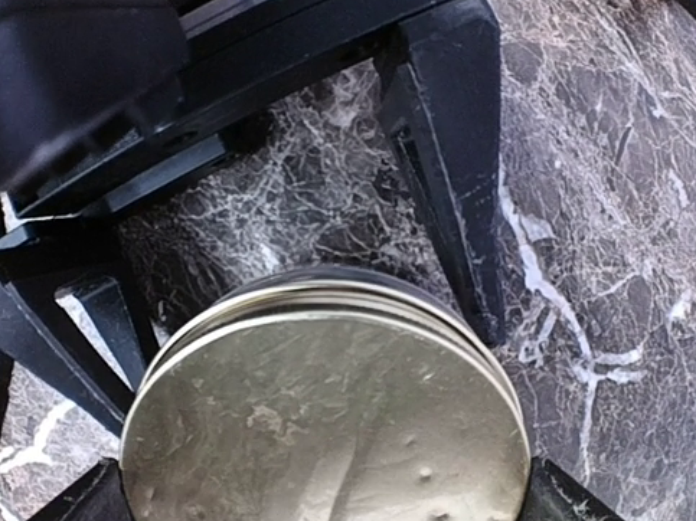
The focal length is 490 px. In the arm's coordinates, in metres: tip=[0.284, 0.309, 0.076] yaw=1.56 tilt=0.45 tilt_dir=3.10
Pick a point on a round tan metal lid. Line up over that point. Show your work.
Round tan metal lid: pixel (326, 448)
Where the gripper would land: (322, 491)
Gap right in the image: about 0.001 m
Gap up in the image: about 0.014 m
Image right, in the arm's axes = (cos(yaw), sin(yaw)) = (cos(1.56), sin(1.56)) = (0.011, 1.000)
Image up, in the arm's axes = (-sin(yaw), cos(yaw)) = (-1.000, 0.011)
Move = gap right * image right + gap up * image up = 0.001 * (0.011, 1.000) + 0.014 * (-1.000, 0.011) = (-0.014, 0.001) m
New position = tip + move = (0.284, 0.309) + (-0.014, 0.001) = (0.270, 0.310) m
Distance to move = sqrt((-0.014)^2 + 0.001^2) = 0.014 m
Lined up before the move (within 0.02 m)? 0.014 < 0.02, so yes
